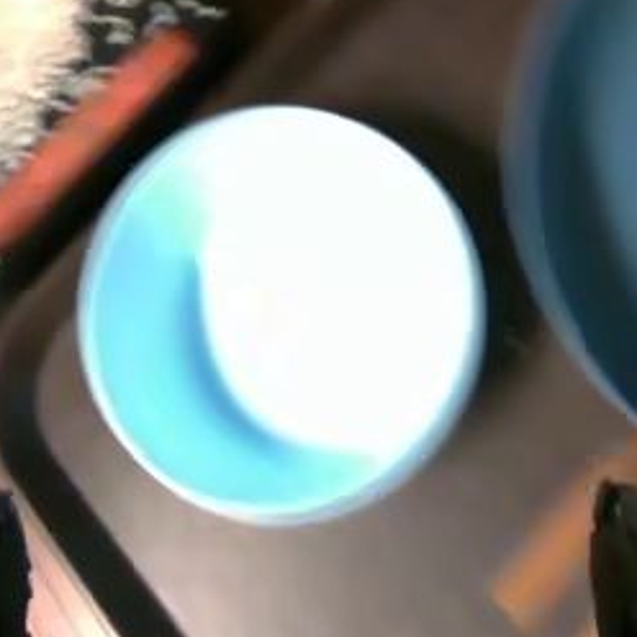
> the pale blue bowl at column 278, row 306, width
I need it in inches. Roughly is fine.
5 in wide.
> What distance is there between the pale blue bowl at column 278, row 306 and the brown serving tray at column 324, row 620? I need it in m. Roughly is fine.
Close to 0.10 m.
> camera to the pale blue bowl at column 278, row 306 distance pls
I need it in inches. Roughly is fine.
Roughly 11 in.
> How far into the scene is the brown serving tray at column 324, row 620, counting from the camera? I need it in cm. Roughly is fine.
Looks like 27 cm.
